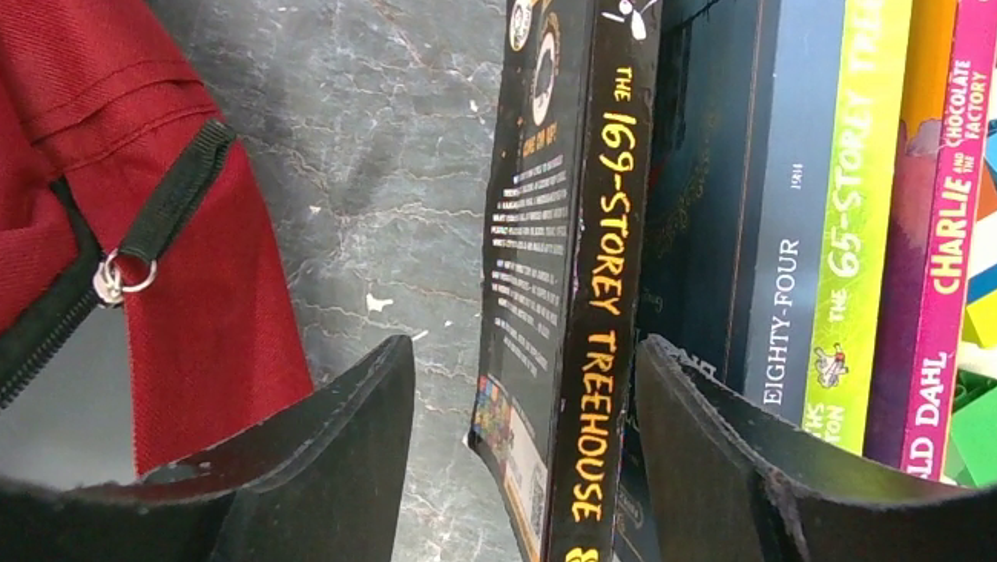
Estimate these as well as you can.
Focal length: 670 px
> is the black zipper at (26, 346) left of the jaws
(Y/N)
Y
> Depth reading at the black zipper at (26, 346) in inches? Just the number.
7.4
